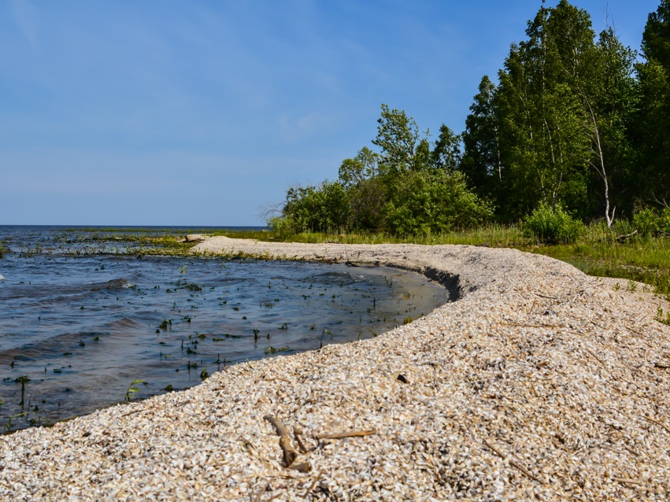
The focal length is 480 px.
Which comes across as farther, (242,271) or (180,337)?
(242,271)

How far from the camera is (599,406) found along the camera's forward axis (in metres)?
5.56

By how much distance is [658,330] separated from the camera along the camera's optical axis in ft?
28.9

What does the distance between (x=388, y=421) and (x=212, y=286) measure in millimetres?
15651

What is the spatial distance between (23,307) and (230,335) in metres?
8.09

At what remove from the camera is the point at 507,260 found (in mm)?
18536

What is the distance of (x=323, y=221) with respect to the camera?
44937mm

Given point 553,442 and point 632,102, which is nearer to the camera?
point 553,442

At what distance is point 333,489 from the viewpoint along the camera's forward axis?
394cm

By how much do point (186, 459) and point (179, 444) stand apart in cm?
32

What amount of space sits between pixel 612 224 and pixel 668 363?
31376mm

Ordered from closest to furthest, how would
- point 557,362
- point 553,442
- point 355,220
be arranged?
point 553,442
point 557,362
point 355,220

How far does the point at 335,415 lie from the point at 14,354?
8.02m

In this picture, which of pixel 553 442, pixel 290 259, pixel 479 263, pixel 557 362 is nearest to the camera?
pixel 553 442

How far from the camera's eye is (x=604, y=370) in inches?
261

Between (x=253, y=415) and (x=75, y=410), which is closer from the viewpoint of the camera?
(x=253, y=415)

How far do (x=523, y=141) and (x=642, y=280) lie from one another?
81.8 ft

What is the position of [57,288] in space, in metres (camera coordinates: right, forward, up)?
(-10.84, 18.85, -1.46)

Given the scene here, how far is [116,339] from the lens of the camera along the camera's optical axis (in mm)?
11106

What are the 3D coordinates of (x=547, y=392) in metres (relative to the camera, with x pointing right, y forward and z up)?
(2.53, 5.74, -1.68)

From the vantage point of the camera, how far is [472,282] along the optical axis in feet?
51.2

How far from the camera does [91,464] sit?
4.56 m

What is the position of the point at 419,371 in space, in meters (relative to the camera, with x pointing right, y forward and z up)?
(1.11, 6.35, -1.59)
